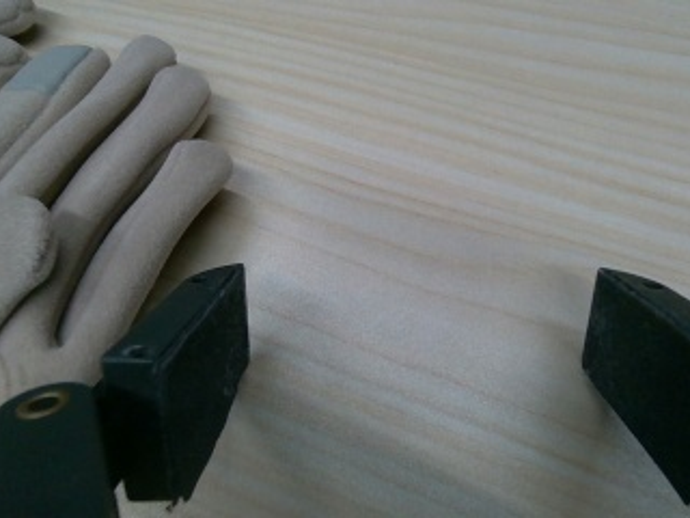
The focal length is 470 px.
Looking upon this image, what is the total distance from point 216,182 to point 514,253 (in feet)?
0.260

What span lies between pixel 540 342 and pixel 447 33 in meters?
0.113

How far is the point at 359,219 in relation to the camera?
125 millimetres

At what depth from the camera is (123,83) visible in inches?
5.35

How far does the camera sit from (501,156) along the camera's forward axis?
13.4 cm

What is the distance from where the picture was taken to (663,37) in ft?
0.506

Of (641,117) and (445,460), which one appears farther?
(641,117)

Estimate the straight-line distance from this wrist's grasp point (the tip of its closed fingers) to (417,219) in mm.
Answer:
22

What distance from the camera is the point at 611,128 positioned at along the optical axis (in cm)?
13.7

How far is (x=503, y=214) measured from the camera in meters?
0.124

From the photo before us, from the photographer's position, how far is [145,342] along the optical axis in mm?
64

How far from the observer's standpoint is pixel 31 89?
132 millimetres

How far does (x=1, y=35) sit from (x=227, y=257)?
122 mm

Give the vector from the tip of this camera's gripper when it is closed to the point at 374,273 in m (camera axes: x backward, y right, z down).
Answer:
(-0.006, -0.008, -0.003)

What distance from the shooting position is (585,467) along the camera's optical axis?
0.306ft

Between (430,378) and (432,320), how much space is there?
1.4 cm

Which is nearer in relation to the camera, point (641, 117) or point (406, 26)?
point (641, 117)

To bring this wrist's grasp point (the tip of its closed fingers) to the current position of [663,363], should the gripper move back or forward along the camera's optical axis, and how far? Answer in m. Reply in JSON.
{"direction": "back", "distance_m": 0.044}

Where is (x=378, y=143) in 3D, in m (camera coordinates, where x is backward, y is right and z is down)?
(-0.138, 0.010, -0.034)

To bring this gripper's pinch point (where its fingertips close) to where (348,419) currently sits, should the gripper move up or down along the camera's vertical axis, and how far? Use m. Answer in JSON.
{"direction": "down", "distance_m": 0.028}

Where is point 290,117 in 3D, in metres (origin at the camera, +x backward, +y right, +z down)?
(-0.145, -0.017, -0.043)

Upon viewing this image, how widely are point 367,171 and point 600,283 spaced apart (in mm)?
70

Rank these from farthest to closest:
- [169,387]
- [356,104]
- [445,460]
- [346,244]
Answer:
[356,104] > [346,244] > [445,460] > [169,387]

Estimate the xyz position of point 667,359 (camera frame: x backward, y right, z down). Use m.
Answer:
(-0.067, 0.048, 0.015)

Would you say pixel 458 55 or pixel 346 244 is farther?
pixel 458 55

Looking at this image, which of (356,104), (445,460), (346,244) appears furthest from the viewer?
(356,104)

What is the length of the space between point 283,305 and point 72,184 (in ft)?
0.206
